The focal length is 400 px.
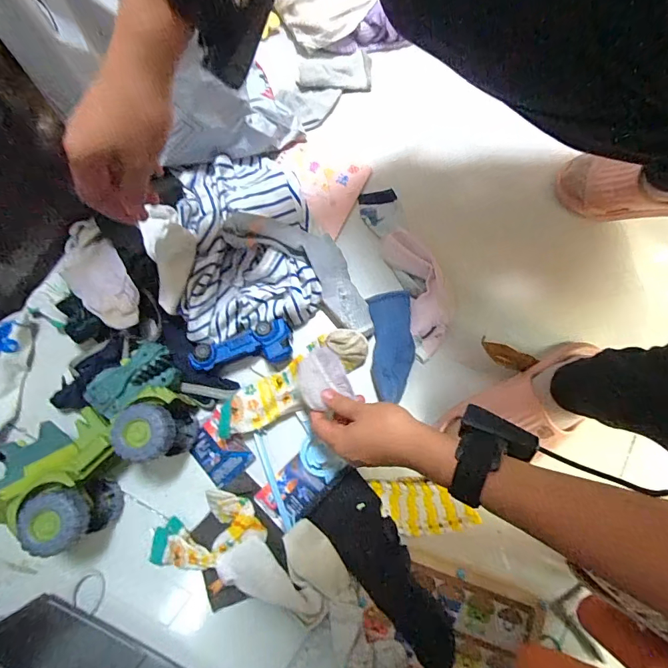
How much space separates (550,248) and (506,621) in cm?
50.9

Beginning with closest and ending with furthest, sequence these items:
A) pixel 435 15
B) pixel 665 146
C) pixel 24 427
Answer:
pixel 435 15 → pixel 665 146 → pixel 24 427

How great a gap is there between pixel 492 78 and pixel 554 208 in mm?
309

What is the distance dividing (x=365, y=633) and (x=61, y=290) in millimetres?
575

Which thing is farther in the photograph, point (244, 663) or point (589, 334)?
point (589, 334)

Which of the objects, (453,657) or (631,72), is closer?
(631,72)

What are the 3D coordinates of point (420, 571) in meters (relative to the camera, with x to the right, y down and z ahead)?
(0.103, 0.282, 0.475)

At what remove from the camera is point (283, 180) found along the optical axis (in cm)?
56.2

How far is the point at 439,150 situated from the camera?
0.60 metres

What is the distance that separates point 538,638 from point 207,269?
58.7 cm

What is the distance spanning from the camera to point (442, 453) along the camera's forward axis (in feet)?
1.16

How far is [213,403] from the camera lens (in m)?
0.51

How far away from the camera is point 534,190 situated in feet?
2.04

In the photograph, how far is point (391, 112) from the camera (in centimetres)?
61.8

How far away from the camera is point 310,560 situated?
0.46 m

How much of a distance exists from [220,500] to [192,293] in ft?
0.82

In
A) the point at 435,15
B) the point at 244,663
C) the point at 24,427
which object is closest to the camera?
the point at 435,15

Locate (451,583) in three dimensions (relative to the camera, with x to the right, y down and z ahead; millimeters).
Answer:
(139, 295, 474)

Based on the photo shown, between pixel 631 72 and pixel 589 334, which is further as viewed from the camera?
pixel 589 334

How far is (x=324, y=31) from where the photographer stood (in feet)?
1.99

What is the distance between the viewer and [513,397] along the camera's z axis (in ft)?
1.57

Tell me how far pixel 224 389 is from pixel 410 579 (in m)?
0.32

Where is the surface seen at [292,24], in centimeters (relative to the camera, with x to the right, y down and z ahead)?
(-6.5, -48.8, 62.7)
